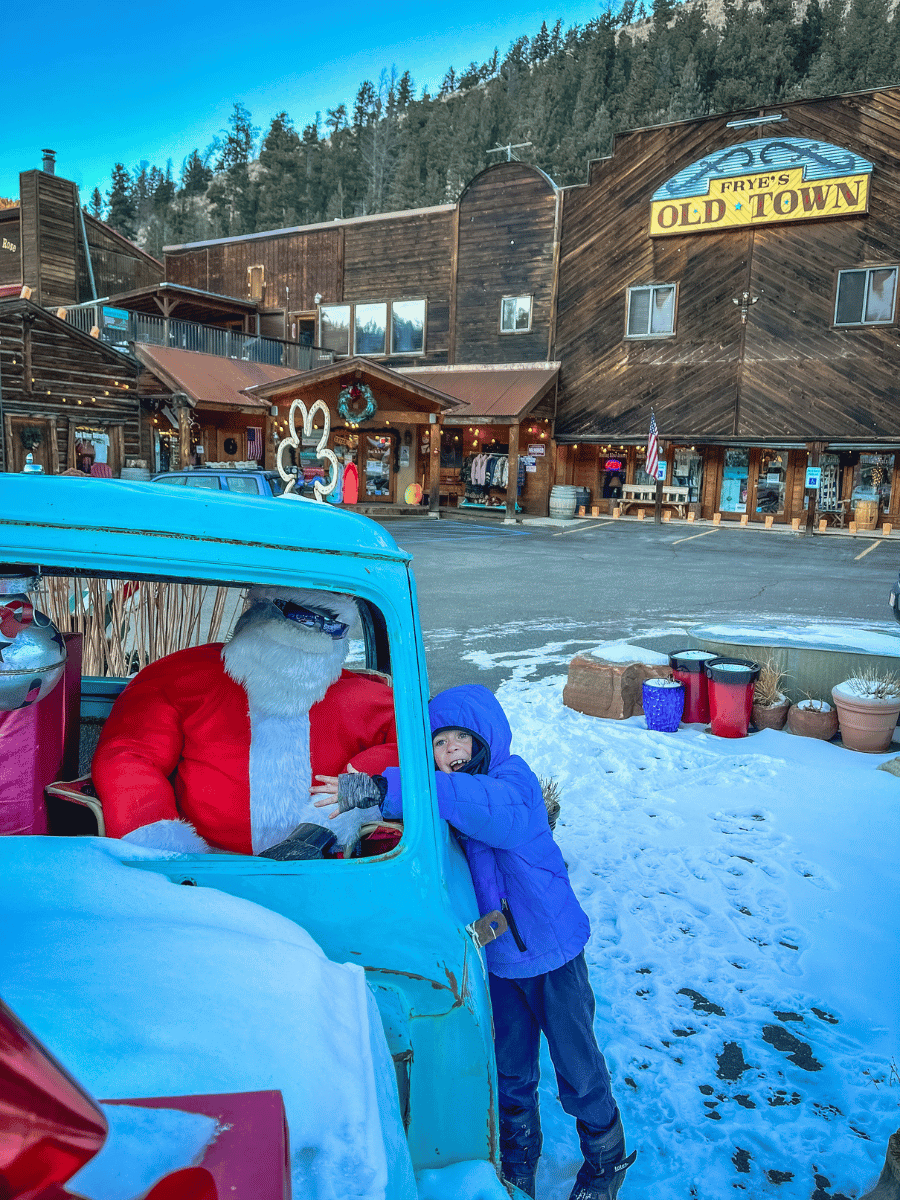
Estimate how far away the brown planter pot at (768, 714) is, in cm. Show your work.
Edges: (752, 714), (787, 714)
True span ~ 27.2 cm
Span in pixels = 787 - 752 = 35 px
Focal length ~ 780 px
Distance = focal length * true span / span in pixels = 780 * 27.2 / 35 = 606.2 cm
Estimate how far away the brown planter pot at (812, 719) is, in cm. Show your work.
Edges: (786, 723), (838, 723)
True span ~ 37.7 cm
Span in pixels = 838 - 786 = 52 px
Distance = focal length * true span / span in pixels = 780 * 37.7 / 52 = 565.5 cm
